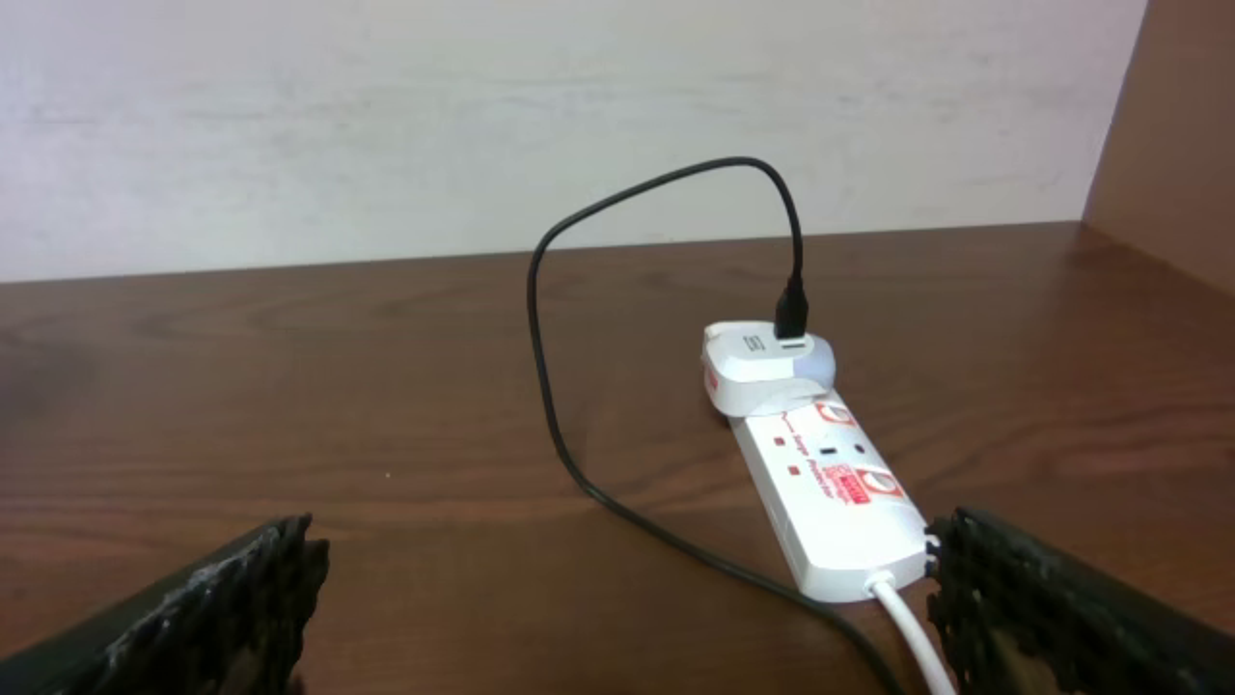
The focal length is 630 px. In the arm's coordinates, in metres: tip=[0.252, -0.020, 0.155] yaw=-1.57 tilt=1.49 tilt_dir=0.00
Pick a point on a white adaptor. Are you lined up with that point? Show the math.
White adaptor: at (761, 363)
Going straight down, the gripper lands: below the picture
Gap right in the picture ≈ 0.075 m
Gap up in the picture ≈ 0.225 m
Picture right, in the arm's axes = (cos(yaw), sin(yaw)) = (cos(-1.57), sin(-1.57)) = (0.001, -1.000)
Picture up, in the arm's axes = (-sin(yaw), cos(yaw)) = (1.000, 0.001)
Move = gap right × picture right + gap up × picture up = 0.075 × (0.001, -1.000) + 0.225 × (1.000, 0.001) = (0.225, -0.075) m
Target = tip + move = (0.252, -0.020) + (0.225, -0.075) = (0.477, -0.095) m
Distance to move = √(0.225² + (-0.075)²) = 0.237 m
Lined up (within 0.02 m)? 0.237 ≥ 0.02, so no
